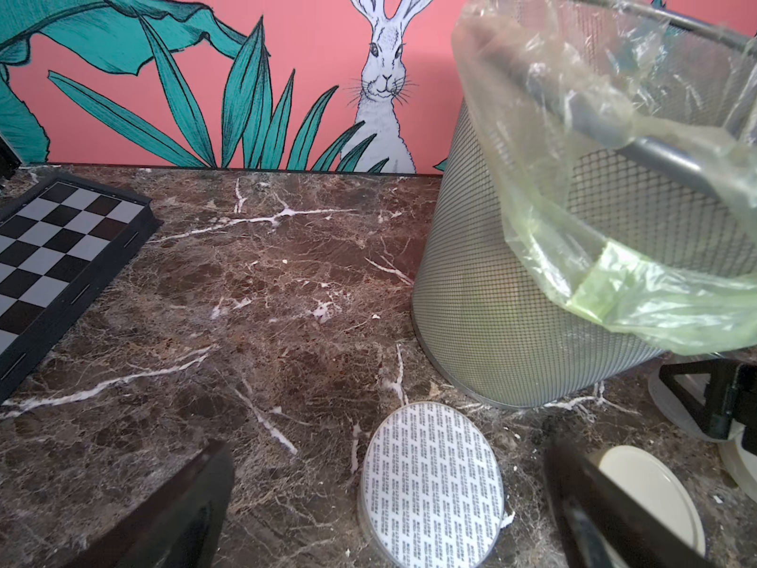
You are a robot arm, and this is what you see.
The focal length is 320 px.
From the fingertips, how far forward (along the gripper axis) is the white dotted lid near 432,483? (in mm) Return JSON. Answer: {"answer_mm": 50}
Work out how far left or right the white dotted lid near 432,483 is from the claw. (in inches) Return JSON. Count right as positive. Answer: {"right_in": 1.1}
